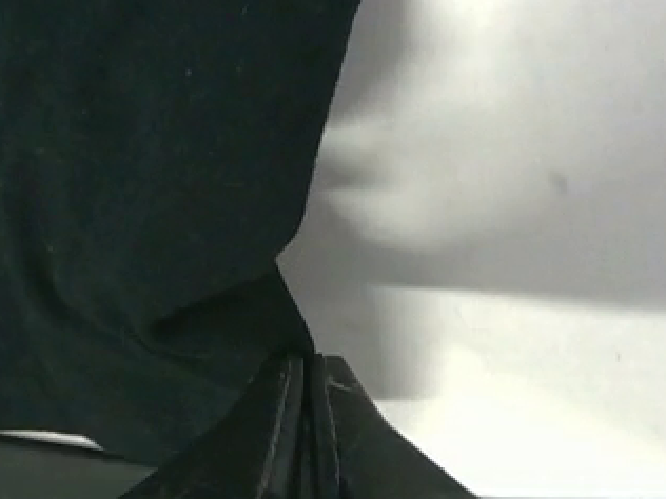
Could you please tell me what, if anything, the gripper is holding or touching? The gripper's tips appear to be touching the edge of a dark cloth.
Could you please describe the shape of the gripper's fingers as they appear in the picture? They taper from a wide base to narrow tips that come together.
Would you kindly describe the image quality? Somewhat blurry and low resolution.
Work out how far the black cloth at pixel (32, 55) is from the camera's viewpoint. 14.7 cm
